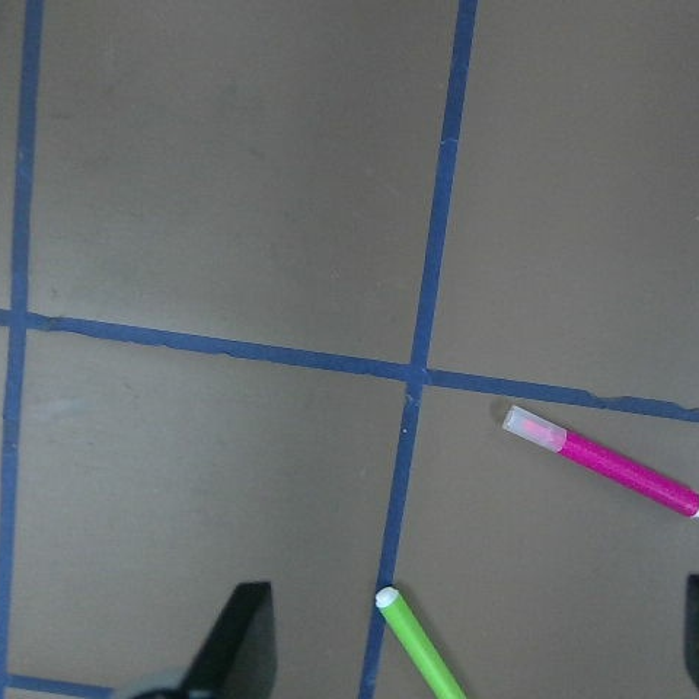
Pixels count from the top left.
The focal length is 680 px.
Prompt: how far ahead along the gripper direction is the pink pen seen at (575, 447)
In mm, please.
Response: about 237 mm

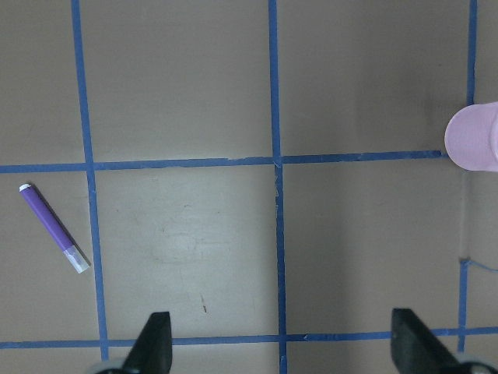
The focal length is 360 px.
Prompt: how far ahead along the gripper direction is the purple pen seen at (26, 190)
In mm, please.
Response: about 301 mm

